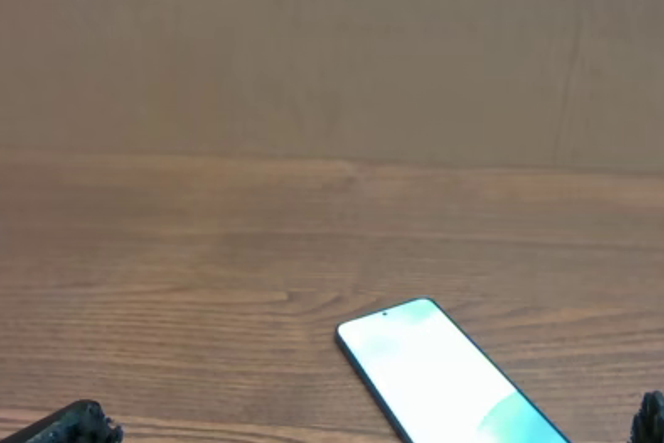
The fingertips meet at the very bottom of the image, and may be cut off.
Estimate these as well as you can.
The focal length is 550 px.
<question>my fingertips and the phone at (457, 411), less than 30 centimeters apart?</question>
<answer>Yes</answer>
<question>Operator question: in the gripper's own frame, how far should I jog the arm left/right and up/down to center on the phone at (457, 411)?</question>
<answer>4.5 centimeters to the right; 15.0 centimeters down</answer>
